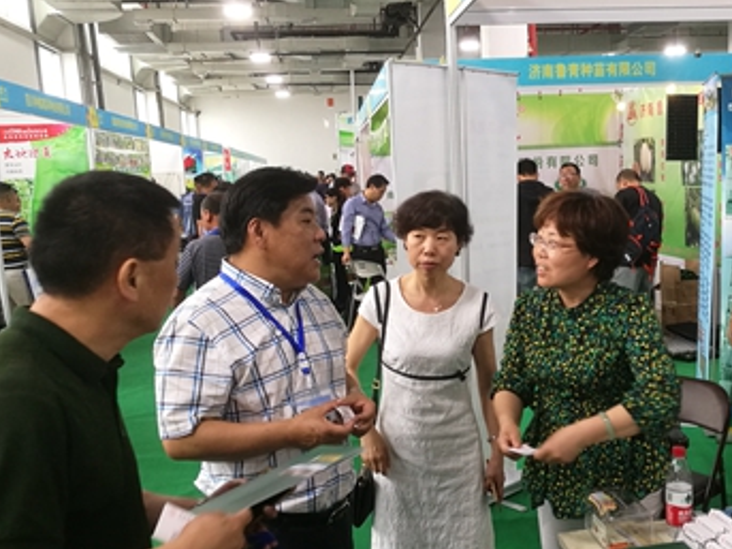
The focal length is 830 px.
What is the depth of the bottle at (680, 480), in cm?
203.1
